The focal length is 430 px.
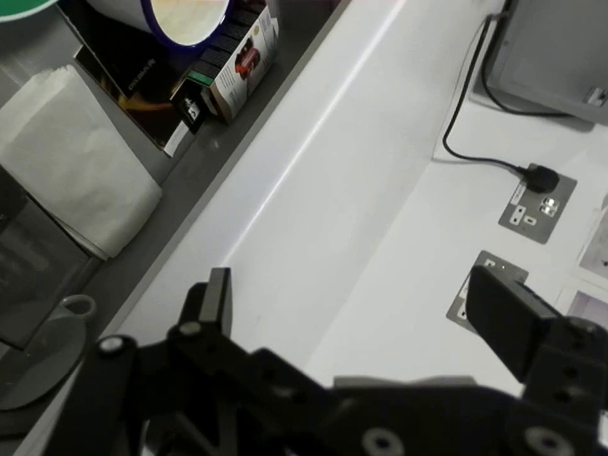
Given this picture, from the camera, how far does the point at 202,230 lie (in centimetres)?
27.5

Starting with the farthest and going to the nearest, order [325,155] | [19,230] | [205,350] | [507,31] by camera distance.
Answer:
[507,31]
[325,155]
[19,230]
[205,350]

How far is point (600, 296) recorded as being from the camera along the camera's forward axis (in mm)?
791

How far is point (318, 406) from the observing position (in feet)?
0.265

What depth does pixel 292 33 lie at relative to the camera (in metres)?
0.531

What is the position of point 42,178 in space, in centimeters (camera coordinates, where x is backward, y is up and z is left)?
(-31.8, 3.9, 20.3)

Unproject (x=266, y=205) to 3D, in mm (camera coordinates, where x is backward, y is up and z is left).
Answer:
(-280, 15, 24)

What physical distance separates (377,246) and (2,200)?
0.677 m

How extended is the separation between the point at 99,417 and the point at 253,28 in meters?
0.440

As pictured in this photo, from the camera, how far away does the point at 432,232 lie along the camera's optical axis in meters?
0.858

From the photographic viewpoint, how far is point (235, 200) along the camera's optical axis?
280 millimetres

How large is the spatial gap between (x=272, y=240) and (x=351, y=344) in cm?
53.8

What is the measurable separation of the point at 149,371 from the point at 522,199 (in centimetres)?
88.5

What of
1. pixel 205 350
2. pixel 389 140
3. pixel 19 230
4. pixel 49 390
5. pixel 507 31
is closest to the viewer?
pixel 205 350

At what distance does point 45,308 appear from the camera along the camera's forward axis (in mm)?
317

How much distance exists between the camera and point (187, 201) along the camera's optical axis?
0.479 metres

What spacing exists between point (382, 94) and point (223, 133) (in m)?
0.202

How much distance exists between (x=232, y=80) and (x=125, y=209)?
0.580 ft

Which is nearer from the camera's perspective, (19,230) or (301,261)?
(19,230)

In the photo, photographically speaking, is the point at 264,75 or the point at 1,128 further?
the point at 264,75

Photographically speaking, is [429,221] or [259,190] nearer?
[259,190]

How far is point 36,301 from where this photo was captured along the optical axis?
0.306m

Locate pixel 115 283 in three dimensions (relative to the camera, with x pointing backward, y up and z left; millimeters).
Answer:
(-445, -59, 201)
